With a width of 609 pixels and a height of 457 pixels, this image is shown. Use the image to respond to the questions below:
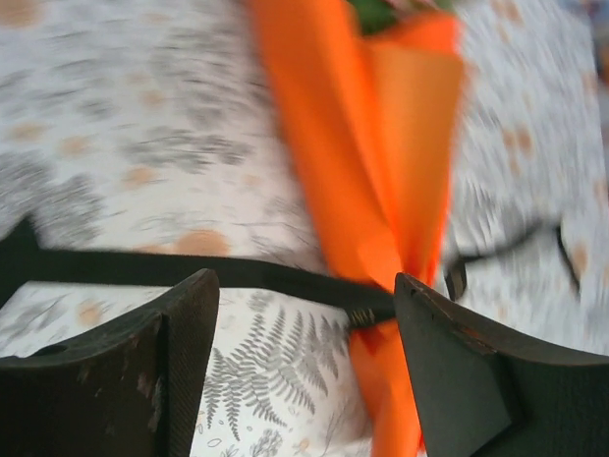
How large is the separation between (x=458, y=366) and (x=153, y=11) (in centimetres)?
34.3

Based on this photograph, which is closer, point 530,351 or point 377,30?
point 530,351

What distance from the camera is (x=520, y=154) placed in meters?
0.560

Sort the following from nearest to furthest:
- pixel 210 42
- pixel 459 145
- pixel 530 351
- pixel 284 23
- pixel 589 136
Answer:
pixel 530 351
pixel 284 23
pixel 210 42
pixel 459 145
pixel 589 136

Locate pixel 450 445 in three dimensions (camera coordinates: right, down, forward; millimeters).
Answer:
(35, 51, 90)

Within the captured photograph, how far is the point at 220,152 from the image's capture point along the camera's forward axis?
1.069ft

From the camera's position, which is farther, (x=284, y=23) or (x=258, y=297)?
(x=258, y=297)

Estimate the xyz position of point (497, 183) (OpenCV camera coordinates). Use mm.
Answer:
(263, -62, 524)

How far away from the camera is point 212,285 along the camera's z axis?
0.141 m

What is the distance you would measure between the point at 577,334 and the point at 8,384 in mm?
724

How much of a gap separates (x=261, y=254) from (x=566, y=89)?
2.079ft

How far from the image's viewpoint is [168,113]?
307 mm

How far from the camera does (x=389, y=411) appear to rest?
12.04 inches

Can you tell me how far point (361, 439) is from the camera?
367mm

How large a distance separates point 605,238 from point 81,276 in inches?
31.34

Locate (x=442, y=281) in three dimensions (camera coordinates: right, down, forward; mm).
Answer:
(158, 61, 440)

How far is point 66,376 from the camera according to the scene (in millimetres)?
56

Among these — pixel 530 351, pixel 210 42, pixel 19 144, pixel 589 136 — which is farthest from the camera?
pixel 589 136

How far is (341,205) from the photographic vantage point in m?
0.308

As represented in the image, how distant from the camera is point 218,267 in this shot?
314 millimetres

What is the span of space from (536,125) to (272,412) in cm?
56.6

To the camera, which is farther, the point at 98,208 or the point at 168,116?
the point at 168,116

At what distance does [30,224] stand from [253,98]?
0.662ft
